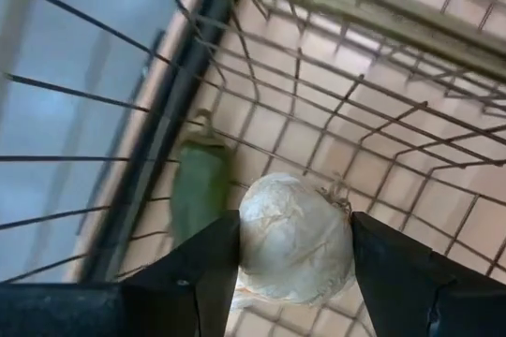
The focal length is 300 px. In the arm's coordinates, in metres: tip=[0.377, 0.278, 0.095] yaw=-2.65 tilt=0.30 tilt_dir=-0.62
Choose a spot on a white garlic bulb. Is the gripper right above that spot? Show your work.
White garlic bulb: pixel (295, 238)
Where the gripper would land: (298, 224)
Gap right in the image ≈ 0.000 m
Gap up in the image ≈ -0.001 m
Image right, in the arm's axes = (cos(yaw), sin(yaw)) = (cos(-2.65), sin(-2.65)) = (-0.882, -0.472)
Image up, in the arm's axes = (-sin(yaw), cos(yaw)) = (0.472, -0.882)
Move = gap right · image right + gap up · image up = 0.000 · (-0.882, -0.472) + (-0.001) · (0.472, -0.882) = (0.000, 0.001) m
New position = tip + move = (0.377, 0.278) + (0.000, 0.001) = (0.377, 0.279) m
Distance to move = √(0.000² + 0.001²) = 0.001 m
Lined up (within 0.02 m)? 0.001 < 0.02, so yes
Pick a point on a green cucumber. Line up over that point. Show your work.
Green cucumber: pixel (199, 188)
Where the gripper would land: (298, 224)
Gap right in the image ≈ -0.065 m
Gap up in the image ≈ 0.002 m
Image right, in the arm's axes = (cos(yaw), sin(yaw)) = (cos(-2.65), sin(-2.65)) = (-0.882, -0.472)
Image up, in the arm's axes = (-sin(yaw), cos(yaw)) = (0.472, -0.882)
Move = gap right · image right + gap up · image up = -0.065 · (-0.882, -0.472) + 0.002 · (0.472, -0.882) = (0.058, 0.029) m
New position = tip + move = (0.377, 0.278) + (0.058, 0.029) = (0.435, 0.307) m
Distance to move = √(0.058² + 0.029²) = 0.065 m
Lined up already (within 0.02 m)? 0.065 ≥ 0.02, so no
